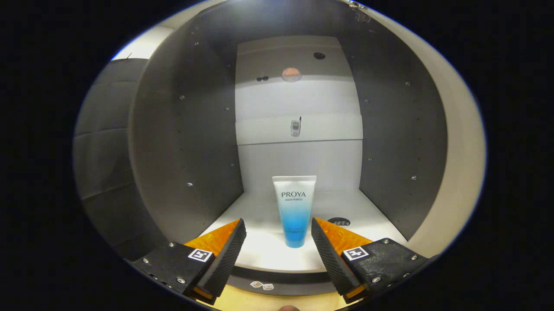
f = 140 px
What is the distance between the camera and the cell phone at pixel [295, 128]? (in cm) Approx. 35.2 cm.
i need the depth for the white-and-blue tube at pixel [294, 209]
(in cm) Approx. 15.4 cm.
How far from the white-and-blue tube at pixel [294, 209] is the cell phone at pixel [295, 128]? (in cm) Approx. 25.5 cm.
